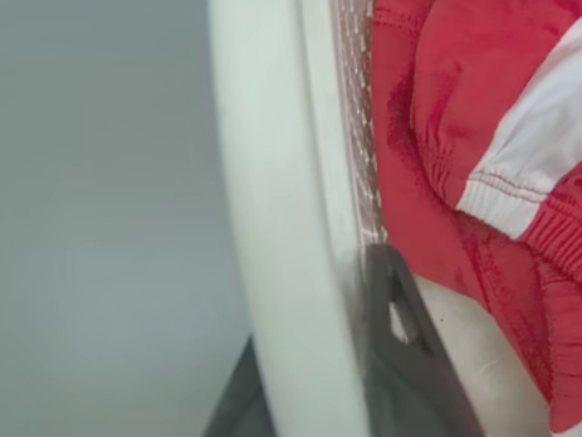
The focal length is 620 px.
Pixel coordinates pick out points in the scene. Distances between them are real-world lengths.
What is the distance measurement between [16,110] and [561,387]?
301 millimetres

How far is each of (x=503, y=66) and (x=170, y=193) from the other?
215 millimetres

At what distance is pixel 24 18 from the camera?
34.7cm

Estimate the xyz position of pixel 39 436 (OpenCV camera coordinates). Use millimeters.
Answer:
(-128, 111, 316)

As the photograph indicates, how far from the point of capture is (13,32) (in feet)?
1.13

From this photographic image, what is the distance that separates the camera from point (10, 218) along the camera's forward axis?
1.090ft

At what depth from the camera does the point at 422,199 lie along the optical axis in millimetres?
179

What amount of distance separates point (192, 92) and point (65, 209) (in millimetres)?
93

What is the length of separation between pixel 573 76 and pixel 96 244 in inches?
10.02

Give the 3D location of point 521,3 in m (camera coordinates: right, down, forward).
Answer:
(0.064, -0.060, 0.168)

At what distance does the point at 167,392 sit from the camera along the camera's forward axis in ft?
1.06

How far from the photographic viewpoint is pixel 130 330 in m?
0.33

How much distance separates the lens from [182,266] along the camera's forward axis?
0.34 metres

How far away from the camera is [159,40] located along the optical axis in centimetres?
35.0

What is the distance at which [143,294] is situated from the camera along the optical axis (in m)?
0.33

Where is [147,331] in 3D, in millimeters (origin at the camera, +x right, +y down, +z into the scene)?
(-75, 60, 329)
